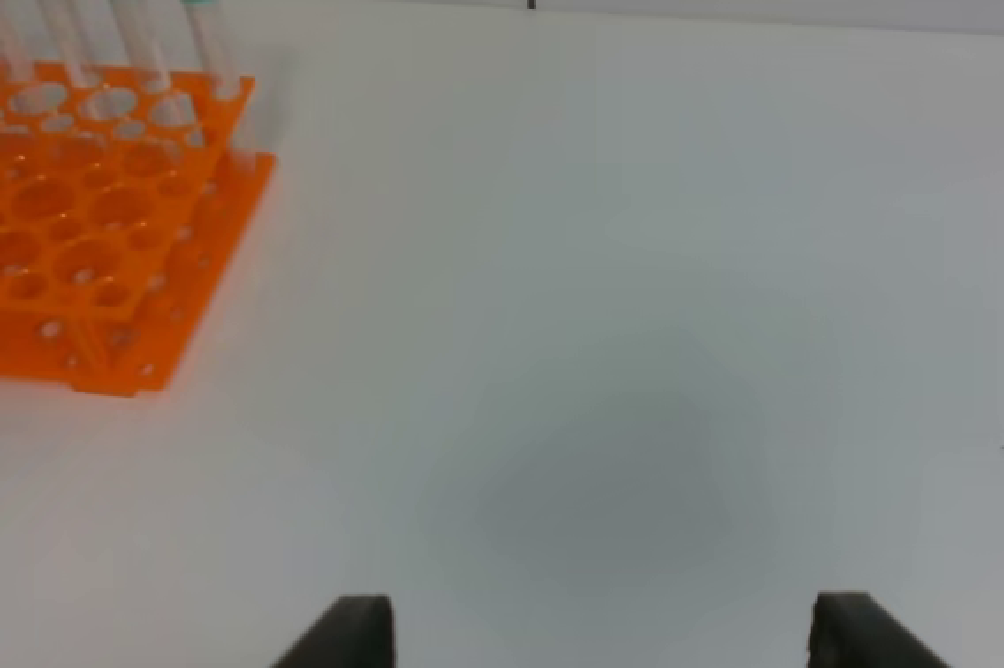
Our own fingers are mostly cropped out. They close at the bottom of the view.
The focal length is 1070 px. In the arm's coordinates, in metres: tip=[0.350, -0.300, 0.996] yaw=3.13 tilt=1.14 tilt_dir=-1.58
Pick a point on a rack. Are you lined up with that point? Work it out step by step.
Rack: at (106, 234)
Spot straight below the gripper: below the picture
Error right in the picture ≈ -0.183 m
Error up in the picture ≈ 0.295 m
Picture right, in the arm's axes = (cos(yaw), sin(yaw)) = (cos(3.13), sin(3.13)) = (-1.000, 0.012)
Picture up, in the arm's axes = (-sin(yaw), cos(yaw)) = (-0.012, -1.000)
Move = error right * picture right + error up * picture up = -0.183 * (-1.000, 0.012) + 0.295 * (-0.012, -1.000) = (0.179, -0.297) m
Goal = tip + move = (0.350, -0.300) + (0.179, -0.297) = (0.529, -0.597) m
Distance to move = sqrt(0.179^2 + (-0.297)^2) = 0.347 m
Lined up (within 0.02 m)? 0.347 >= 0.02, so no
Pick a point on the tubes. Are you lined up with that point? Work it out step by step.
Tubes: at (200, 29)
Spot straight below the gripper: below the picture
Error right in the picture ≈ -0.154 m
Error up in the picture ≈ 0.387 m
Picture right, in the arm's axes = (cos(yaw), sin(yaw)) = (cos(3.13), sin(3.13)) = (-1.000, 0.012)
Picture up, in the arm's axes = (-sin(yaw), cos(yaw)) = (-0.012, -1.000)
Move = error right * picture right + error up * picture up = -0.154 * (-1.000, 0.012) + 0.387 * (-0.012, -1.000) = (0.149, -0.389) m
Goal = tip + move = (0.350, -0.300) + (0.149, -0.389) = (0.499, -0.689) m
Distance to move = sqrt(0.149^2 + (-0.389)^2) = 0.417 m
Lined up (within 0.02 m)? 0.417 >= 0.02, so no
